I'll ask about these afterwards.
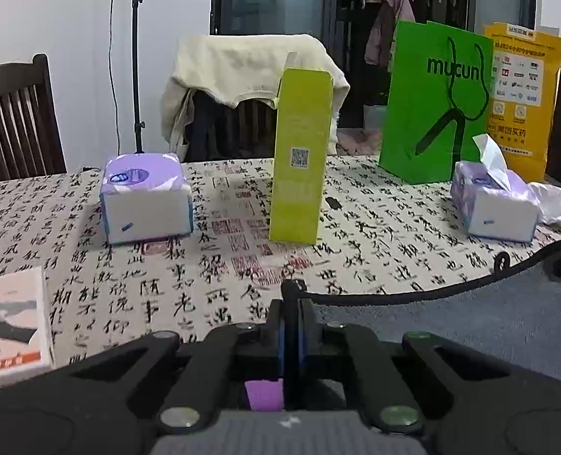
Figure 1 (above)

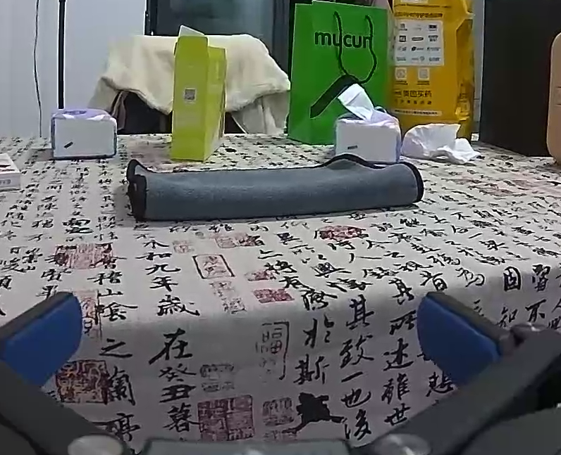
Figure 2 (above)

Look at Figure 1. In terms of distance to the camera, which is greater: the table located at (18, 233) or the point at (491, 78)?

the point at (491, 78)

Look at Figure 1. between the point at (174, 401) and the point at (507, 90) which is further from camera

the point at (507, 90)

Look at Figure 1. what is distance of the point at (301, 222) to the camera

approximately 15.7in

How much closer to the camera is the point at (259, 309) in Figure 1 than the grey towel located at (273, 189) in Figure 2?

7.3in

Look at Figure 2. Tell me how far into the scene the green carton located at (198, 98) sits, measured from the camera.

approximately 29.3in

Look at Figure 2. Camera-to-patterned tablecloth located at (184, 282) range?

approximately 13.5in

